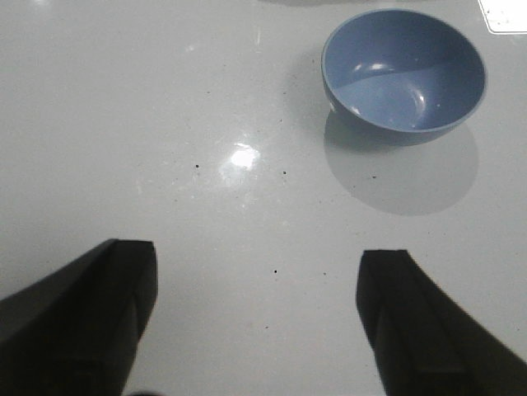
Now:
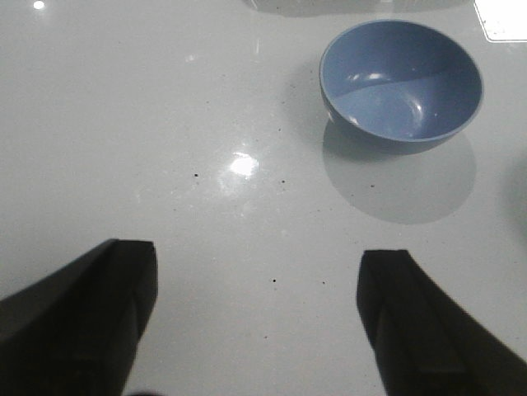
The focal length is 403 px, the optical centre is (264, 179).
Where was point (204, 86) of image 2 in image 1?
[205, 76]
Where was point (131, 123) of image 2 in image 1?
[131, 113]
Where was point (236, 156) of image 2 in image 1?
[237, 147]
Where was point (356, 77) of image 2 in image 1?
[358, 67]
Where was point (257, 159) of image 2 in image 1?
[258, 150]
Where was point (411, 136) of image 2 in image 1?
[413, 127]
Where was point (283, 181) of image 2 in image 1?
[284, 172]
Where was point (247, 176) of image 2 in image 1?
[248, 167]
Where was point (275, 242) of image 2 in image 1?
[276, 234]
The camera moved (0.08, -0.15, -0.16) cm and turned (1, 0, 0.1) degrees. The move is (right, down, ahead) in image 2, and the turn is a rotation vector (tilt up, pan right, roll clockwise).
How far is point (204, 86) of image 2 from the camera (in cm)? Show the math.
In image 1: (205, 76)
Lens distortion: small
Without the rotation = (205, 76) rotated by (-1, 0, -0.1) degrees = (205, 84)
Shift in y = 84 - 86 = -2 px, too small to triangulate
Estimated depth: about 41.3 cm
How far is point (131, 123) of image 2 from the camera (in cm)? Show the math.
In image 1: (131, 113)
Lens distortion: small
Without the rotation = (131, 113) rotated by (-1, 0, -0.1) degrees = (131, 120)
Shift in y = 120 - 123 = -3 px, too small to triangulate
Estimated depth: about 39.0 cm
